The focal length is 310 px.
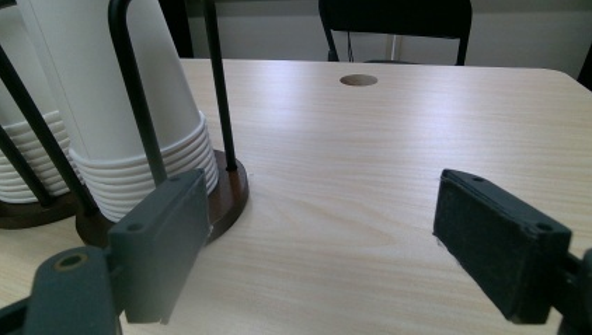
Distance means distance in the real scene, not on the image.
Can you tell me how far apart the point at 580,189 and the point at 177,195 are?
9.69 inches

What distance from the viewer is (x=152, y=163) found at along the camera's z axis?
14.3 cm

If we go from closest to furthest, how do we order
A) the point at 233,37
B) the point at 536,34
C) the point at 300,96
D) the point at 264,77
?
the point at 300,96 < the point at 264,77 < the point at 536,34 < the point at 233,37

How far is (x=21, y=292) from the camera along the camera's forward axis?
153mm

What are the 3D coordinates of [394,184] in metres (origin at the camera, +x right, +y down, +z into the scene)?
(0.069, 0.012, 0.214)

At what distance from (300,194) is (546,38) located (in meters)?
1.50

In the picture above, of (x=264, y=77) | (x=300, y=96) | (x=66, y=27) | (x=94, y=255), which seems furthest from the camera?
(x=264, y=77)

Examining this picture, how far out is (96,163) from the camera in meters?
0.15

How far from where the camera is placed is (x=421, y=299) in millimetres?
141

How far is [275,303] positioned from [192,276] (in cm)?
4.7

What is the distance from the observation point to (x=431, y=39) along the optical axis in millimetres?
1340

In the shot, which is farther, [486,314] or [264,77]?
[264,77]

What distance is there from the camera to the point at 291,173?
23.1 cm

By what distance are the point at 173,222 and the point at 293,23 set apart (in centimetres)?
154.8

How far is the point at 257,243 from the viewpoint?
0.573 feet

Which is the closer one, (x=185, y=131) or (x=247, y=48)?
(x=185, y=131)

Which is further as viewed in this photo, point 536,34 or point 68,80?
point 536,34

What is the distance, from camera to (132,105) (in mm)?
129

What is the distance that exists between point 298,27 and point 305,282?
4.912 feet

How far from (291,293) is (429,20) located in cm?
89.2

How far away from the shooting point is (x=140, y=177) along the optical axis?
15.7 cm

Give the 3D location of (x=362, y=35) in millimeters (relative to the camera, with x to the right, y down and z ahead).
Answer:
(310, -614, 1413)

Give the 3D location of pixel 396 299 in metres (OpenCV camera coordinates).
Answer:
(0.047, 0.061, 0.142)
